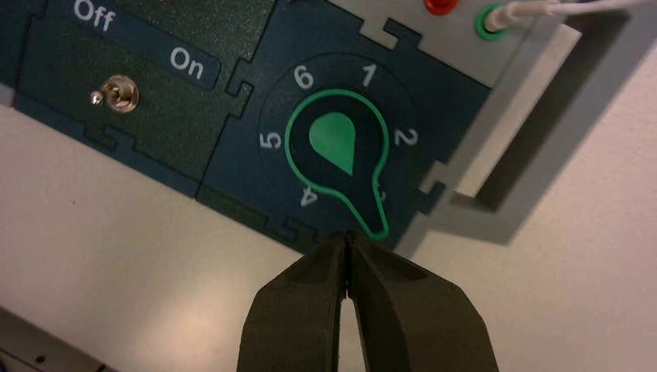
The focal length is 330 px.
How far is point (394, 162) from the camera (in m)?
0.15
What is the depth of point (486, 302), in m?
0.25
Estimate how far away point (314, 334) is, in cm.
6.9
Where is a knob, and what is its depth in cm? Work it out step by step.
Location: (337, 142)
Endpoints: (288, 163), (385, 164)
Size in pixels = √((385 - 288)² + (164 - 163)²) = 97 px
Physical size ≈ 3.9 cm
Depth = focal length × physical size / size in pixels = 330 × 3.9 / 97 = 13.3 cm
